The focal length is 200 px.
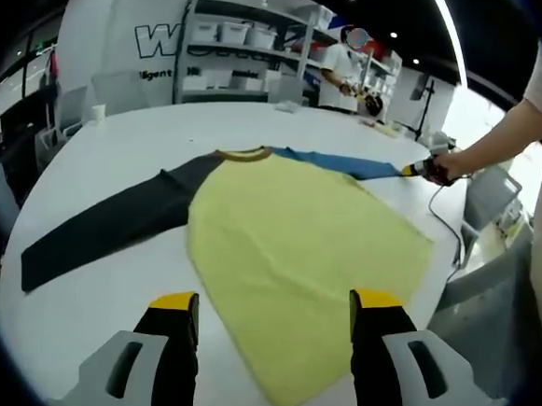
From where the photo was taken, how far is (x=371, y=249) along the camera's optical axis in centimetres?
25.7

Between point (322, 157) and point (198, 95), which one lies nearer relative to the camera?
point (322, 157)

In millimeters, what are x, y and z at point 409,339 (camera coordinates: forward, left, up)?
(49, -54, -54)

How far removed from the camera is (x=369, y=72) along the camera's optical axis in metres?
3.059

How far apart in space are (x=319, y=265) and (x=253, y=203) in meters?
0.134

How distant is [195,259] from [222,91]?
2224 millimetres

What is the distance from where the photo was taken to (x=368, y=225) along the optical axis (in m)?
0.301

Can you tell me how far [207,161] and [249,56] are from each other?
107.46 inches

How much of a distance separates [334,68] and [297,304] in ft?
5.539

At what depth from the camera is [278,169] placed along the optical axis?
0.402 meters

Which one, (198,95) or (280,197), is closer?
(280,197)

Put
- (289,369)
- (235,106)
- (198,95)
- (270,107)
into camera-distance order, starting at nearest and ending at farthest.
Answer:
1. (289,369)
2. (235,106)
3. (270,107)
4. (198,95)

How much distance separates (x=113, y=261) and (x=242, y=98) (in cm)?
264.2

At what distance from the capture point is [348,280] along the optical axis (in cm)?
21.0

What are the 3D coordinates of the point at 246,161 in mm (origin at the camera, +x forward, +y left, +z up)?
(406, 51, 87)

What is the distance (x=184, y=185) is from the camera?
0.303 metres

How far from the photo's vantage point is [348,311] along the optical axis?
17.7 centimetres

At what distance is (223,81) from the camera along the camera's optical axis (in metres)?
2.026

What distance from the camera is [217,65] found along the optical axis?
2106mm

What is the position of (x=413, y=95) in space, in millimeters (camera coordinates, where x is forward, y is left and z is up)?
(1536, -1571, 1202)

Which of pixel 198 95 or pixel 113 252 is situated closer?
pixel 113 252

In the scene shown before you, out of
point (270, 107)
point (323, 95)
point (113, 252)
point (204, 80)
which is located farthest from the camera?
point (204, 80)

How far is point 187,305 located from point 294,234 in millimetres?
192
